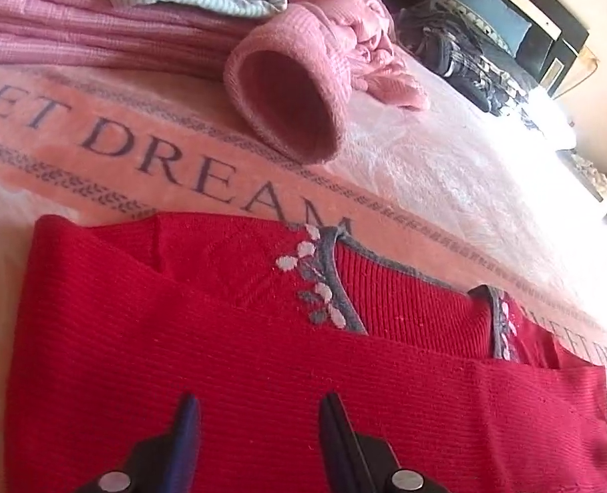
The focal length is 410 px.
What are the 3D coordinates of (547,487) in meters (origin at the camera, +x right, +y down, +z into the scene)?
(0.170, 0.151, 0.204)

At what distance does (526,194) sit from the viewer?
0.677 m

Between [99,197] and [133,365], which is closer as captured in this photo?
[133,365]

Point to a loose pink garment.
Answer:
[313,70]

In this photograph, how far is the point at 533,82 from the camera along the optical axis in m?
1.216

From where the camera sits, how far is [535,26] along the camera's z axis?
1.365 metres

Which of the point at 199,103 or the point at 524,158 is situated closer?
the point at 199,103

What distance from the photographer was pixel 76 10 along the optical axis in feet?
0.852

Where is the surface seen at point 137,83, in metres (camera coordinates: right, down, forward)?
(-0.138, -0.145, 0.316)

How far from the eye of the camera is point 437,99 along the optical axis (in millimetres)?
804

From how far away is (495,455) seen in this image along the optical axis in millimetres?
201

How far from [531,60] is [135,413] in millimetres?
1915

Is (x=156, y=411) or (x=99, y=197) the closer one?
(x=156, y=411)

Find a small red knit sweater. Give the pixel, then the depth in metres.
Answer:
(259, 365), 0.185 metres

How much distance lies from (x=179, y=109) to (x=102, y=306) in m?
0.209

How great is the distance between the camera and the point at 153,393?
0.484ft

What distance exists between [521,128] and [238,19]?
118.6 cm

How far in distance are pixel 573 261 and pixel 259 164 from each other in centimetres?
57.5

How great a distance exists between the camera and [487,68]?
1092 mm
